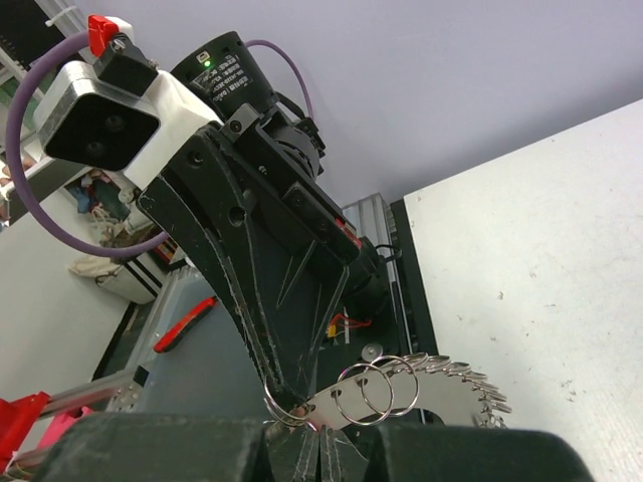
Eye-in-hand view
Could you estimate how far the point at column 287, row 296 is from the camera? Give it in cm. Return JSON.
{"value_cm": 17}
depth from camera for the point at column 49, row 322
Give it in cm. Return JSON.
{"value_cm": 240}
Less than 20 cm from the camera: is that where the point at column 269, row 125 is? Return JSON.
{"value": false}
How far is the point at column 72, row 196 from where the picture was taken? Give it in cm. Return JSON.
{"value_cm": 287}
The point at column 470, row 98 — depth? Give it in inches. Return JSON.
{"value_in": 26}
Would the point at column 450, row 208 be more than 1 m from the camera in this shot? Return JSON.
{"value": false}
